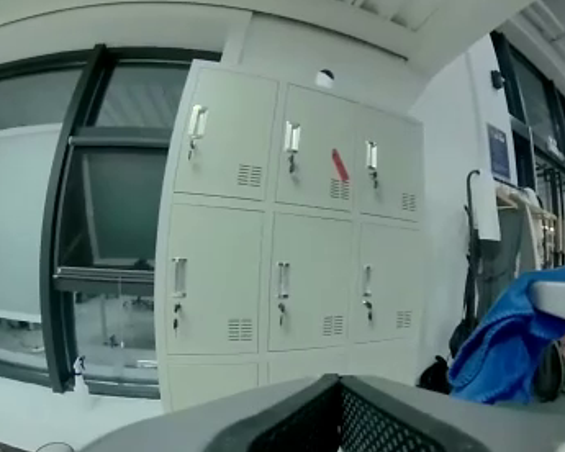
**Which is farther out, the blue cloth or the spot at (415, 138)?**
Checking the blue cloth against the spot at (415, 138), the farther from the camera turns out to be the spot at (415, 138).

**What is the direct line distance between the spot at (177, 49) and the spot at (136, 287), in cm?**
In the real scene, the spot at (177, 49) and the spot at (136, 287) are separated by 155.2 centimeters, point to point.

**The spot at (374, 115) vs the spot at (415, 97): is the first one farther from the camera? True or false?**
False.

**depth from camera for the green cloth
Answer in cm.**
There isn't a green cloth in this view.

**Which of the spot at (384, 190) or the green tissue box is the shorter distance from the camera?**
This image doesn't seem to have a green tissue box in it.

